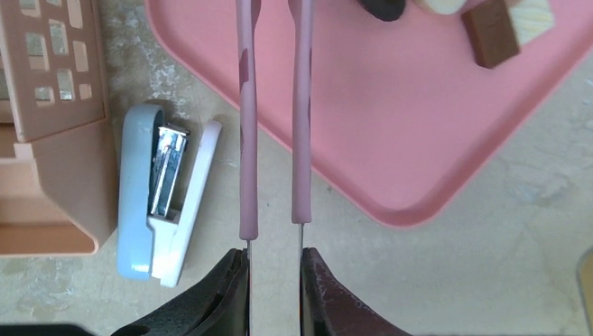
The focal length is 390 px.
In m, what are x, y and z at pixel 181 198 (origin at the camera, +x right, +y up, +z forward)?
(-0.069, -0.018, 0.232)

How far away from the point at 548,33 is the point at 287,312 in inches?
9.79

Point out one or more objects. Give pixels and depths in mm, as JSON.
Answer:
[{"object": "tweezers", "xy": [247, 106], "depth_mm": 130}]

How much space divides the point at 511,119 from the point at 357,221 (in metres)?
0.118

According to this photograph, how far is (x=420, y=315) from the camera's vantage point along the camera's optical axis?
28.7 centimetres

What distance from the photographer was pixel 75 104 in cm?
18.5

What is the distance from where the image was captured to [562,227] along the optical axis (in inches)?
11.09

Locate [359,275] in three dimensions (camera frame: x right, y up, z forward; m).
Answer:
(0.045, -0.077, 0.272)

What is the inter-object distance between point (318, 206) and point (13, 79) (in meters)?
0.174

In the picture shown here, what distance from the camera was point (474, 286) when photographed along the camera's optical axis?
286 millimetres

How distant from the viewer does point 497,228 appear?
27.5 cm

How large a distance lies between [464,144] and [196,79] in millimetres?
174

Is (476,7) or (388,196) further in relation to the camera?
(388,196)

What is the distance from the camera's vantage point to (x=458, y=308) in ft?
0.948

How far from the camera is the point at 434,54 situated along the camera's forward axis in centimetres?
23.8

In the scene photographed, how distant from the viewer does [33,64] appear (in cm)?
16.6

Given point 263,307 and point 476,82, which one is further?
point 263,307

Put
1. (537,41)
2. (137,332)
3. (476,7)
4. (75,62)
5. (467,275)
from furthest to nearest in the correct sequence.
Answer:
1. (467,275)
2. (537,41)
3. (476,7)
4. (75,62)
5. (137,332)
